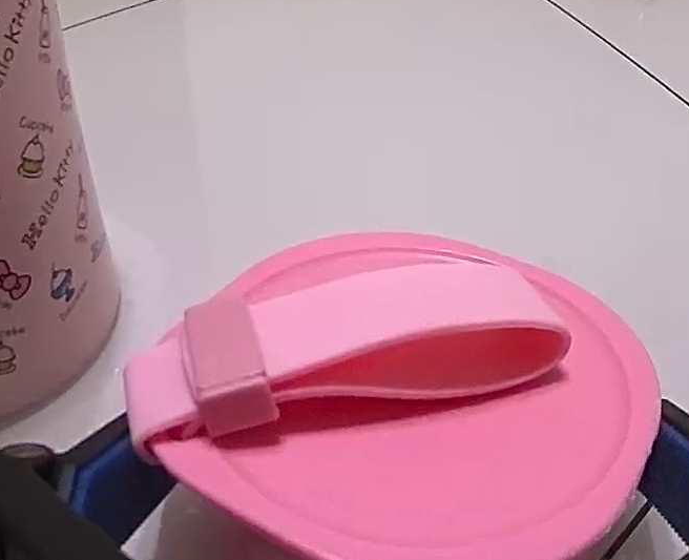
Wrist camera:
[INFO] measured depth of the pink cap at (402, 421) (centimetres): 12.8
[INFO] lens-to-spot at (648, 443) distance (centimetres): 11.9
